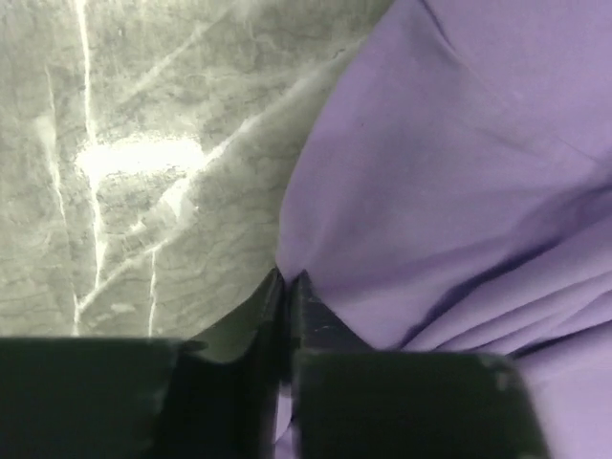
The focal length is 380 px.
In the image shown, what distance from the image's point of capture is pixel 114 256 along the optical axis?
0.457ft

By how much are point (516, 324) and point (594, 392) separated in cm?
8.6

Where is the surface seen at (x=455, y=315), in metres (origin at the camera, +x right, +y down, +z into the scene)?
(0.065, 0.036, 0.160)

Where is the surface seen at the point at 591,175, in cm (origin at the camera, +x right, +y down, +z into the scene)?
(10.4, -2.1, 13.4)

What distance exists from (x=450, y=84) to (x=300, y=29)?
0.161 feet

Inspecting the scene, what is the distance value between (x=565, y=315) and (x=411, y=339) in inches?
2.59

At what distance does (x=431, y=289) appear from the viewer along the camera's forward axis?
15.5cm

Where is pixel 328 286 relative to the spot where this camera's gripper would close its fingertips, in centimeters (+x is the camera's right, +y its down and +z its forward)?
(1.5, 0.4, 0.1)

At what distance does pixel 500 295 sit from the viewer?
0.151m

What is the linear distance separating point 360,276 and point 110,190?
9.7cm

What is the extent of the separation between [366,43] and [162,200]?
0.084m

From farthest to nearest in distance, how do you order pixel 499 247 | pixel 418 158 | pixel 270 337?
pixel 499 247 > pixel 418 158 > pixel 270 337

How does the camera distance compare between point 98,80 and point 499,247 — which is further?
point 499,247

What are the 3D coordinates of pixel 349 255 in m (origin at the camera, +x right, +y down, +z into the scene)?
(0.017, 0.009, 0.146)

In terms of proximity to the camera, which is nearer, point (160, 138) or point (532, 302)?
point (160, 138)

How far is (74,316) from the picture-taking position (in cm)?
15.2

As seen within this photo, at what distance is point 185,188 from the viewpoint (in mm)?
128

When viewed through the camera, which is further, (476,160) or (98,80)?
(476,160)

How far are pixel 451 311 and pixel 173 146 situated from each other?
0.423 feet

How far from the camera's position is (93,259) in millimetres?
139

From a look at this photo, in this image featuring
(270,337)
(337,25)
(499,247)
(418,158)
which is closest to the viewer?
(270,337)

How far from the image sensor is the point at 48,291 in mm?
144

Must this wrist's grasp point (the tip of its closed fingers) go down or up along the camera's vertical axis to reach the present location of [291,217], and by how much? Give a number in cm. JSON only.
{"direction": "up", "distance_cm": 2.3}

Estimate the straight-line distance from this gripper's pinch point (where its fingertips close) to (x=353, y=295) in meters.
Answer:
0.027

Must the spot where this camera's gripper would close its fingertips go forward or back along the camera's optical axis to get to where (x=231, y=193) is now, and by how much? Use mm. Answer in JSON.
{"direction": "back", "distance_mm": 18}

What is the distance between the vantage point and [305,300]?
0.106 meters

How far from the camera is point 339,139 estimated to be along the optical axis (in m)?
0.123
